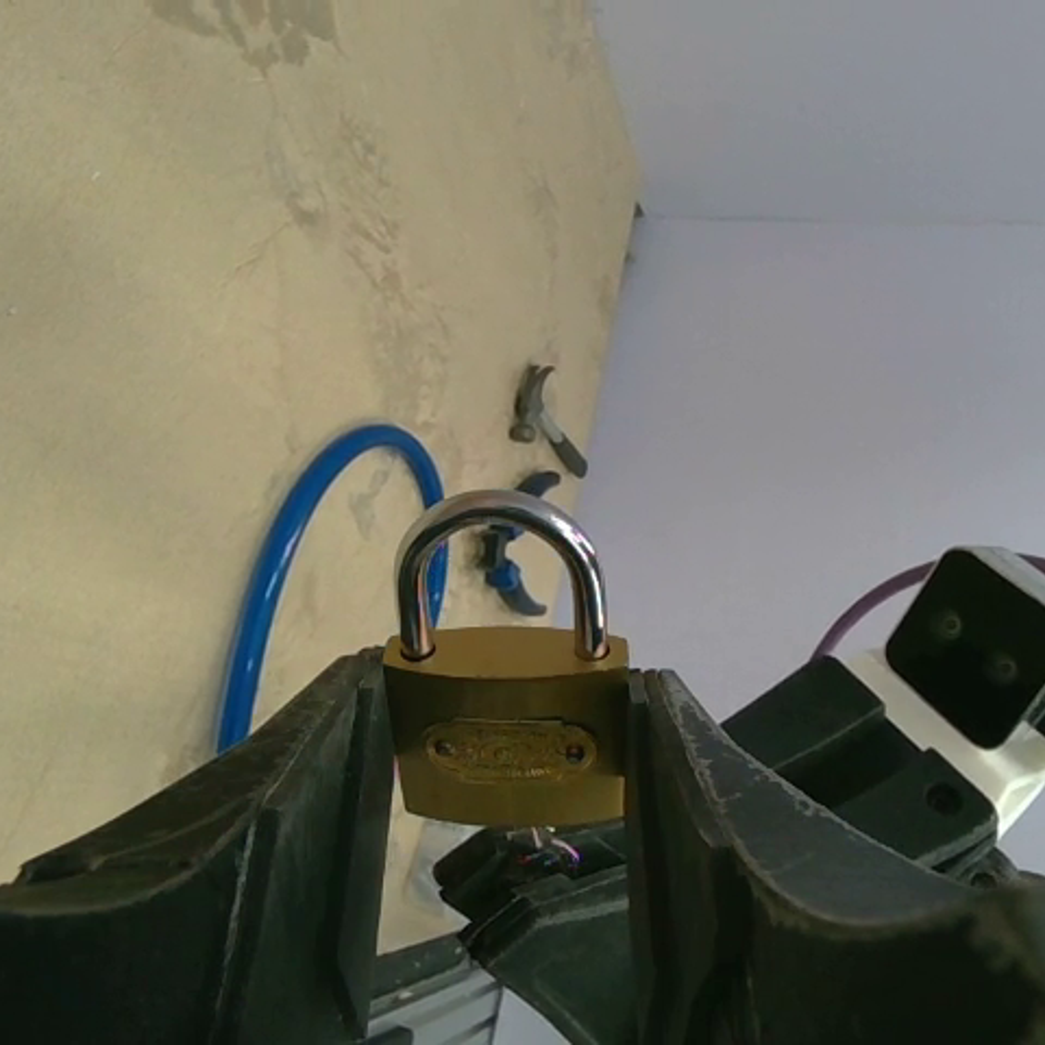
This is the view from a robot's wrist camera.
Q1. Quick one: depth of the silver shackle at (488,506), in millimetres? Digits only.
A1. 127

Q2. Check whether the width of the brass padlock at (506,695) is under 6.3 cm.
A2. Yes.

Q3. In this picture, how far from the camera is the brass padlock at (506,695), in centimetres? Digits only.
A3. 13.1

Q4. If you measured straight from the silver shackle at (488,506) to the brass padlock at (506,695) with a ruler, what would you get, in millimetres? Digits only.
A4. 27

